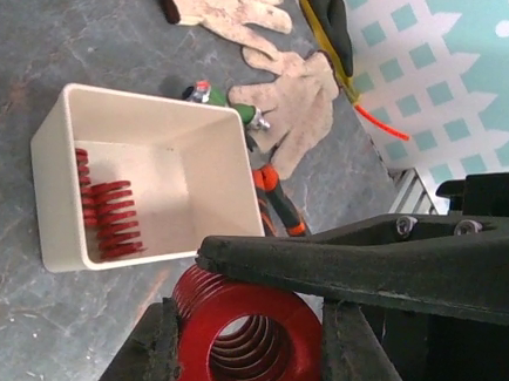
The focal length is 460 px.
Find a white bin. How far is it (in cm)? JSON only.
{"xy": [181, 154], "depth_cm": 40.0}
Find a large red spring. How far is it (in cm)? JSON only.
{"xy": [115, 215], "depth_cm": 32.4}
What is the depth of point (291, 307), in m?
0.09
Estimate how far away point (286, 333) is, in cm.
9.4
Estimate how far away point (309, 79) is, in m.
0.58
